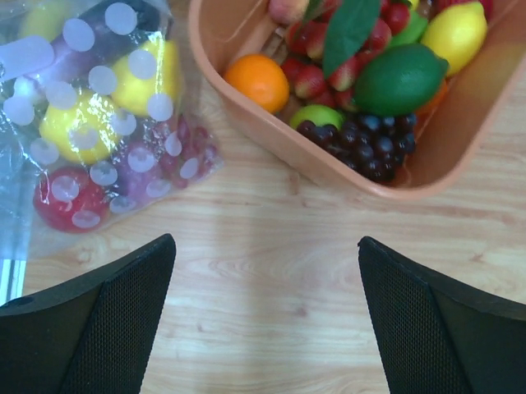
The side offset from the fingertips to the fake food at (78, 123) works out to 180 mm to the left.
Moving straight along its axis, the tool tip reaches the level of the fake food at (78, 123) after 169 mm.
